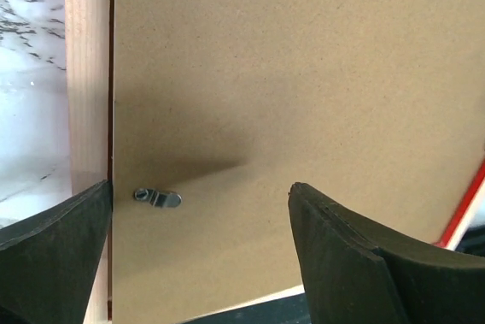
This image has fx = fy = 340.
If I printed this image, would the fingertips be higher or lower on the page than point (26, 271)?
higher

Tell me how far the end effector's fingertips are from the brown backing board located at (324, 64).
0.095m

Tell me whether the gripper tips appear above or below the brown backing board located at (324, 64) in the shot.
below

